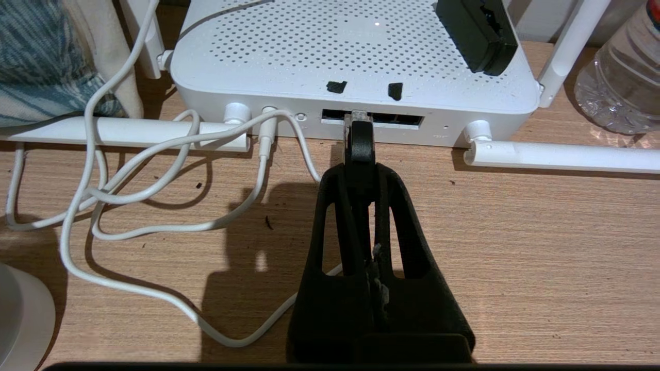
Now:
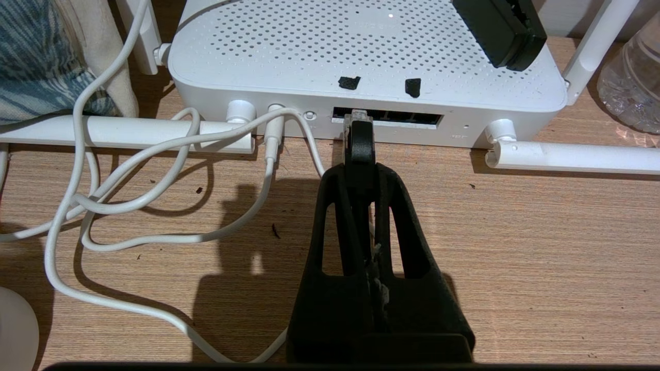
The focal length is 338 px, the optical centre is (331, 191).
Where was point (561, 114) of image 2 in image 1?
[538, 115]
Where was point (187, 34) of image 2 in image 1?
[188, 42]
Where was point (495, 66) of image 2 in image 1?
[472, 71]
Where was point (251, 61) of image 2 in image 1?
[247, 67]
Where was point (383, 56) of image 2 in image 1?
[368, 62]
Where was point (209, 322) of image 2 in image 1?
[208, 304]
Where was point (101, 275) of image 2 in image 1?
[109, 261]
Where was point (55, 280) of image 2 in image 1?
[69, 264]
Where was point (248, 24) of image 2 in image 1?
[244, 33]
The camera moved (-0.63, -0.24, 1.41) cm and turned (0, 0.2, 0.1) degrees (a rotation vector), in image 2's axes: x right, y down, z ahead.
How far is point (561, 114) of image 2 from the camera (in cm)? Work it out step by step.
In image 1: (538, 115)
Lens distortion: small
With the camera's turn undone = (538, 115) rotated by (0, -0.2, -0.1) degrees = (536, 115)
Shift in x = 536 − 561 = -25 px
Pixels from centre = 536 − 331 = 205 px
Depth = (focal length × move right − pixels from centre × move ahead) ÷ shift = (338 × (-0.63) − 205 × 1.41) ÷ (-25) = (-212.94 − 289.05) ÷ (-25) = -501.99 ÷ (-25) = 20.1 cm
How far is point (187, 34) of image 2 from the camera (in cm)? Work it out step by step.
In image 1: (188, 42)
Lens distortion: small
With the camera's turn undone = (188, 42) rotated by (0, -0.2, -0.1) degrees = (186, 42)
Shift in y = 42 − 34 = 8 px, too small to triangulate
Depth ≈ 16.3 cm
